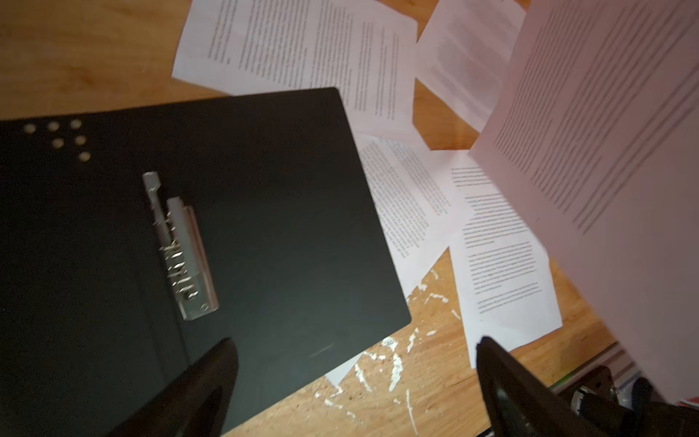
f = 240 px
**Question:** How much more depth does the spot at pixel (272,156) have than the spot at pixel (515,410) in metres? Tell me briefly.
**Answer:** Around 0.208m, I think.

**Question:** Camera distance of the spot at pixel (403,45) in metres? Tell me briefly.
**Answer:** It's roughly 0.386m from the lens.

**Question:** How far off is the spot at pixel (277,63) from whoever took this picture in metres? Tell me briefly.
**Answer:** I'd estimate 0.305m.

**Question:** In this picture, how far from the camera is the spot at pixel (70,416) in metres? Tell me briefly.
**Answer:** 0.195m from the camera.

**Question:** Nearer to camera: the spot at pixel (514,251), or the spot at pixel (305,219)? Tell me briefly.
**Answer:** That would be the spot at pixel (305,219).

